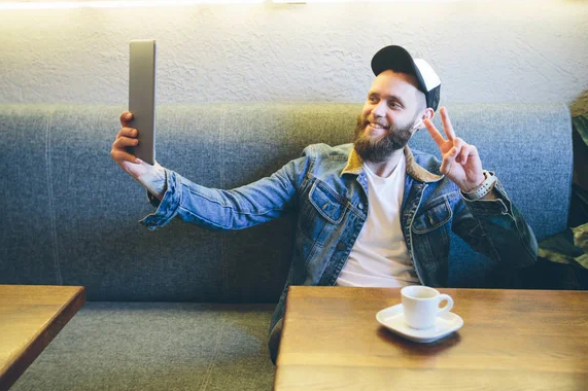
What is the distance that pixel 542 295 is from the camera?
1.13 m

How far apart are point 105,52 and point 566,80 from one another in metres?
1.51

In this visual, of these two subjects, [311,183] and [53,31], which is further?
[53,31]

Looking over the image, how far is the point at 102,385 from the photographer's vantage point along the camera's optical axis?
1320 mm

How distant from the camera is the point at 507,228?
1.36m

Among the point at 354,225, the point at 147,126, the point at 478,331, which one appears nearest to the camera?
the point at 478,331

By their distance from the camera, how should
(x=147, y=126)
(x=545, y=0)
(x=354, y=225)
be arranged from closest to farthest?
(x=147, y=126) < (x=354, y=225) < (x=545, y=0)

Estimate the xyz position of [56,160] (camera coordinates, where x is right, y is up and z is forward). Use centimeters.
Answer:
(-70, 10, 171)

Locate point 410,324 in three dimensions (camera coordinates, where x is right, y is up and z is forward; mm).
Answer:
(190, -211, 951)

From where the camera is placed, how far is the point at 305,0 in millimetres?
1852

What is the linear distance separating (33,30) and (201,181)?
2.62 feet

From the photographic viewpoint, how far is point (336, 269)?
151cm

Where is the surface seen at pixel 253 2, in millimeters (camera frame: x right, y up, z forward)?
(-129, 619, 1866)

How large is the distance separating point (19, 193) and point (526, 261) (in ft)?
4.68

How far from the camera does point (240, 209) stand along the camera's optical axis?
59.0 inches

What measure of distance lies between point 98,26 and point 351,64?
0.84m

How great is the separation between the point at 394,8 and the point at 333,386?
139 centimetres

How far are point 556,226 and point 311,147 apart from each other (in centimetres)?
77

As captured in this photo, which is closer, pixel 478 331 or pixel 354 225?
pixel 478 331

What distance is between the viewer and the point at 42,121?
172 centimetres

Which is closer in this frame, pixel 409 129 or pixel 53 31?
pixel 409 129

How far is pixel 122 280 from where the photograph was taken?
5.75 ft

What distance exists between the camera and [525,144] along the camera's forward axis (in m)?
1.68
